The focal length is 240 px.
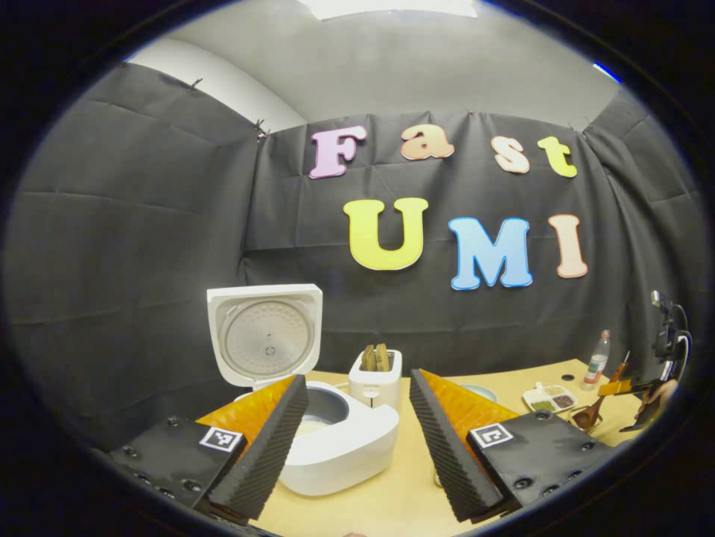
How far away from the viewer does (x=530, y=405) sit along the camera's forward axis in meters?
0.440

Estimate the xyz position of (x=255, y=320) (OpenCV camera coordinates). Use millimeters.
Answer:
(-209, 120, 446)

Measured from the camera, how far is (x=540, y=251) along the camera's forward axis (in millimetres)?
742

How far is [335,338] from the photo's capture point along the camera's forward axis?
970 millimetres

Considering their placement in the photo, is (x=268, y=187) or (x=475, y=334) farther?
(x=268, y=187)

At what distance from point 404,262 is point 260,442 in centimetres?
88.8

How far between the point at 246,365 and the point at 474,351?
80.8 centimetres

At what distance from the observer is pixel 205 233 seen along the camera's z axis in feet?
2.901

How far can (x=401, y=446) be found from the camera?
16.72 inches

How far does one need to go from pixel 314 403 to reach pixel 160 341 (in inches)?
25.35

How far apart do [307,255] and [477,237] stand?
726mm

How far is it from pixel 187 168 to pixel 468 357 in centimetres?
148.4

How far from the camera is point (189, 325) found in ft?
2.509

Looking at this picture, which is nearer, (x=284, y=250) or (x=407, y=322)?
(x=407, y=322)

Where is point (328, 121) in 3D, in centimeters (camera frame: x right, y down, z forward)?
(-16.4, -95.4, 110.6)

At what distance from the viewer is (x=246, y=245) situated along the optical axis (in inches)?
44.51

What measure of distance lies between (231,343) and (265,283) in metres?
0.684

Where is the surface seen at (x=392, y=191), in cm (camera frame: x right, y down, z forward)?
(15.2, -37.6, 96.4)

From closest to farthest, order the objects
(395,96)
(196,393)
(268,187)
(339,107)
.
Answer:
1. (196,393)
2. (268,187)
3. (395,96)
4. (339,107)

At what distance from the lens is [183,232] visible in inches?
30.34

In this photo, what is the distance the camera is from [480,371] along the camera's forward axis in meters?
0.787

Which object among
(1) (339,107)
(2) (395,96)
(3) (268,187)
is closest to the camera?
(3) (268,187)

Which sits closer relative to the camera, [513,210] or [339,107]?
[513,210]
